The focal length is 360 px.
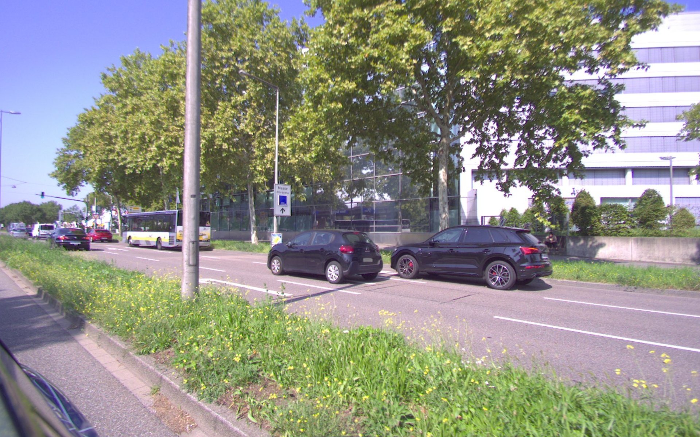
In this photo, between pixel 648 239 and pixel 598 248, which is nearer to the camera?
pixel 648 239

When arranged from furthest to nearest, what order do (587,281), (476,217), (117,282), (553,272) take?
(476,217)
(587,281)
(553,272)
(117,282)

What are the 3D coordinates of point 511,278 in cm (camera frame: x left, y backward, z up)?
(-419, -913, -149)

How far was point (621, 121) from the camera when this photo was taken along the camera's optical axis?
437 inches

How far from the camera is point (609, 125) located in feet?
36.2

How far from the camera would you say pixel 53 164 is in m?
42.7

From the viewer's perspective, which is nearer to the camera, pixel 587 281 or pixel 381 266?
pixel 381 266

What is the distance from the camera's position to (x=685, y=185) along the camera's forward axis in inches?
1529

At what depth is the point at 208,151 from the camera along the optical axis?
23159 mm

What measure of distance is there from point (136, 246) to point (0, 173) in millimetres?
11440

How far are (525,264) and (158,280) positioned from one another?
9.61m

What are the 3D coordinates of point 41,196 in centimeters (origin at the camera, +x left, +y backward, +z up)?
(3966, -4752, 261)

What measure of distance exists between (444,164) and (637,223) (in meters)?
11.2

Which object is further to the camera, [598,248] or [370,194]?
[370,194]

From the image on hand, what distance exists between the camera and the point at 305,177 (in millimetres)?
26130

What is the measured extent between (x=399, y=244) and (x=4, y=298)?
29.0ft

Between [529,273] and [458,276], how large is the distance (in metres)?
1.92

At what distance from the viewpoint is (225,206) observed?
198 feet

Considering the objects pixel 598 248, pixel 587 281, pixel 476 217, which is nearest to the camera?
pixel 587 281

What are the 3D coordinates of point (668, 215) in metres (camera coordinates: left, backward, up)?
(-15.54, -17.45, 0.07)

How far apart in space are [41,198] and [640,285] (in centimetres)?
6099

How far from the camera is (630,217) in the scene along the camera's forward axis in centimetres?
1838

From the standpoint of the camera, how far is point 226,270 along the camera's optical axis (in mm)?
12885
